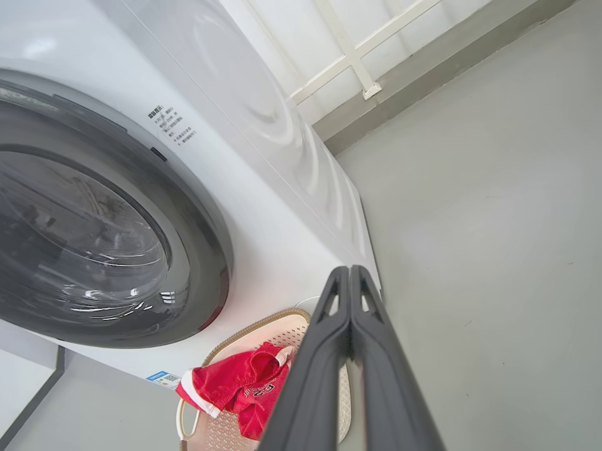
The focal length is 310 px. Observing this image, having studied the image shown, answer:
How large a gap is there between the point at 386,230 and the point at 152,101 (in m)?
0.592

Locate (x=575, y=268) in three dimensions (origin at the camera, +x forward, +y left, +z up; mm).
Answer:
(438, -444, -67)

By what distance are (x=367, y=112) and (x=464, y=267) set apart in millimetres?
823

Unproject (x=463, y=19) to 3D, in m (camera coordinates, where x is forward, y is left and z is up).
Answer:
(1.242, -0.666, 0.855)

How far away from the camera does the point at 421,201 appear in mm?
787

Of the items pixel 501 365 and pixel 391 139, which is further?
pixel 391 139

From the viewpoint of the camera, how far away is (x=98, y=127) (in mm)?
364

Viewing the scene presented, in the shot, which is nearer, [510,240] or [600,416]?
[600,416]

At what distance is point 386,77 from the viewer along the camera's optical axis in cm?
132.7

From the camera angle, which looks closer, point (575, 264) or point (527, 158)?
point (575, 264)

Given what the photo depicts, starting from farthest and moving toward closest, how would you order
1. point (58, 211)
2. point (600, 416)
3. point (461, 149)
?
point (461, 149), point (58, 211), point (600, 416)

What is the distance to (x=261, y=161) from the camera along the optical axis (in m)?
0.468

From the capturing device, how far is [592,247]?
1.449 feet

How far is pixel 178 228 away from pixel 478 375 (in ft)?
1.627

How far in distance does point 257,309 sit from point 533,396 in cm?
47.8

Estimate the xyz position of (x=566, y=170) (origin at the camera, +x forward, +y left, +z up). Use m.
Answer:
(0.566, -0.537, 0.116)

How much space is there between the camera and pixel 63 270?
60.0 centimetres

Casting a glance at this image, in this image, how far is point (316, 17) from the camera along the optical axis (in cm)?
120.7

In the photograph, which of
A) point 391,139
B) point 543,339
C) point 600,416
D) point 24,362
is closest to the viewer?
point 600,416

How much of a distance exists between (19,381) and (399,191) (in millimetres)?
2138

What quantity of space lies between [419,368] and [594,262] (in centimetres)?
33.2

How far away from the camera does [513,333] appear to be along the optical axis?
439mm

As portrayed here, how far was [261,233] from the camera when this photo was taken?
495mm
